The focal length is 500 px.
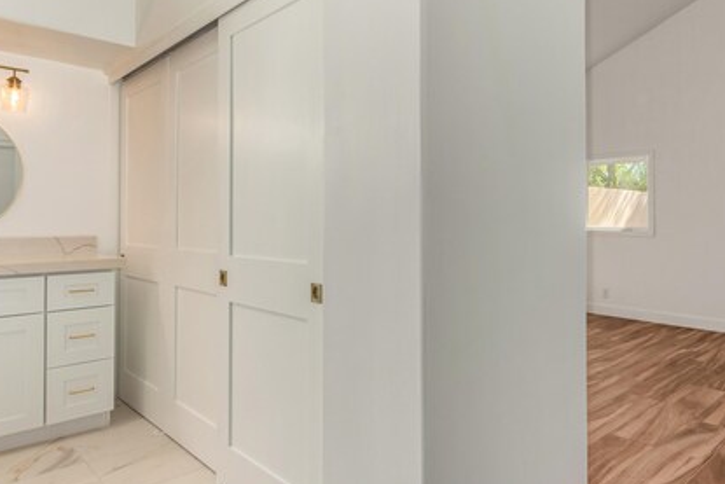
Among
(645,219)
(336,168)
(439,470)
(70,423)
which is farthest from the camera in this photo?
(645,219)

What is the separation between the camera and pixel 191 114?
270cm

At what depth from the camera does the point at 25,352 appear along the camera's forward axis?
2852 mm

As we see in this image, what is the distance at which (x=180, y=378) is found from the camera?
2.82 meters

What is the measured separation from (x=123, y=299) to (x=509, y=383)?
280cm

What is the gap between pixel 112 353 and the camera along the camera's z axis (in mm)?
3100

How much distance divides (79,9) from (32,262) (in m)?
1.39

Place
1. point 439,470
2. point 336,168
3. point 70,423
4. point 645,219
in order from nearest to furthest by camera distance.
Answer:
1. point 439,470
2. point 336,168
3. point 70,423
4. point 645,219

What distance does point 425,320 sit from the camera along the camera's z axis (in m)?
1.26

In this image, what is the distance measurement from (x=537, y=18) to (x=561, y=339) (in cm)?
107

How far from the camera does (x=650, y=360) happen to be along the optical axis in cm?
379

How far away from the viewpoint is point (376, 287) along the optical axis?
4.59ft

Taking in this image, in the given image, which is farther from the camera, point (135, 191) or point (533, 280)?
point (135, 191)

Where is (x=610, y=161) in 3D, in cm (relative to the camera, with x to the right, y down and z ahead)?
(282, -91, 536)

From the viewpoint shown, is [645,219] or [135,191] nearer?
[135,191]

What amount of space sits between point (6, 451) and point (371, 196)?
102 inches

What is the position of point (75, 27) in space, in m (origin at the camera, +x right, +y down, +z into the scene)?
(-1.54, -1.18, 2.89)

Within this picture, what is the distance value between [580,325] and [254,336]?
127cm

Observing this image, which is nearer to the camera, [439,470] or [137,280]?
[439,470]

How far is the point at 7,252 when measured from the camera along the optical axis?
327 centimetres

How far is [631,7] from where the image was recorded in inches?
169

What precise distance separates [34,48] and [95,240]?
120 cm

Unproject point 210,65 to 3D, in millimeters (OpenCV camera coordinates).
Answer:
(-729, -870, 2522)
